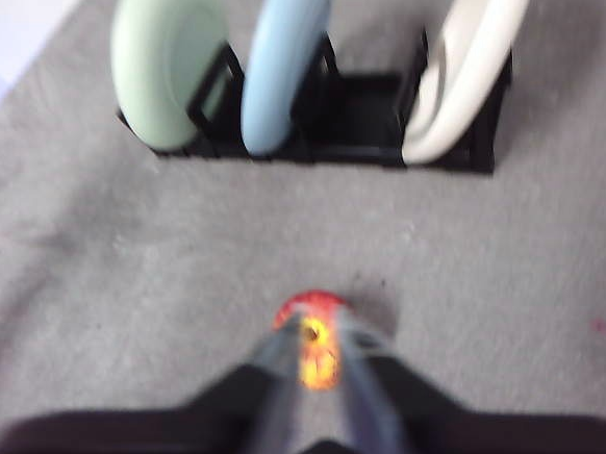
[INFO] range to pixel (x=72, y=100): 74.8cm.
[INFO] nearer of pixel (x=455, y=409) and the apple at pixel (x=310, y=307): Pixel (x=455, y=409).
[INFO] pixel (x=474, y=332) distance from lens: 34.9cm.
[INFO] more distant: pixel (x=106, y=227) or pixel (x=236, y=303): Pixel (x=106, y=227).
